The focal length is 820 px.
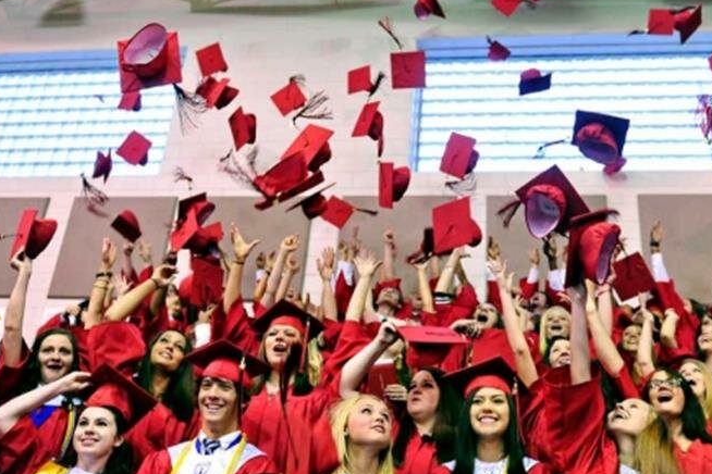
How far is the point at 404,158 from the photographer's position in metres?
6.76

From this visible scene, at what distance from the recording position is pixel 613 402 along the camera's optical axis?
3.11 metres

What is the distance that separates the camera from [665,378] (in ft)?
10.1

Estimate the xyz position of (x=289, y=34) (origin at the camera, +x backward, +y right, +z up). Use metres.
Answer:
(-7.77, -0.63, 1.91)

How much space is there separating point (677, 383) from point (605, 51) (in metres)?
4.93

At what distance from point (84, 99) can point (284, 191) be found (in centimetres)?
335

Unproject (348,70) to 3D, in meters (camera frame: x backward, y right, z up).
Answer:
(-7.39, -0.06, 1.50)

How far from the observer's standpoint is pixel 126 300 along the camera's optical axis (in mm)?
4279

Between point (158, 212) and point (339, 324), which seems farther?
point (158, 212)

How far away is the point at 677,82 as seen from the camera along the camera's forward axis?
23.2 feet

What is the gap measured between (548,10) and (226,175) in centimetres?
326

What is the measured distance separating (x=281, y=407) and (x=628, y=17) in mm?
5557

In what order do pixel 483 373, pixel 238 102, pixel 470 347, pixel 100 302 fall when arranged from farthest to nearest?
pixel 238 102
pixel 100 302
pixel 470 347
pixel 483 373

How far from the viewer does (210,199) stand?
684cm

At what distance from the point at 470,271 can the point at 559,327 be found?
2.07 metres

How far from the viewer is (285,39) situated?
774 cm

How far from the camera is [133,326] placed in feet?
13.6

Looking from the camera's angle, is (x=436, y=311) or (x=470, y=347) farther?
(x=436, y=311)

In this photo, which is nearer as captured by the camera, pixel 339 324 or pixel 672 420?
pixel 672 420

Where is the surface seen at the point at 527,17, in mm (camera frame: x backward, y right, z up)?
(-7430, 1552, 1984)

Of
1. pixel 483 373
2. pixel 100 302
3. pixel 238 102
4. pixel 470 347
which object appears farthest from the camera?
pixel 238 102

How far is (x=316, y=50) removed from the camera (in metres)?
7.60

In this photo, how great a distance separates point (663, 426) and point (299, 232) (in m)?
4.14
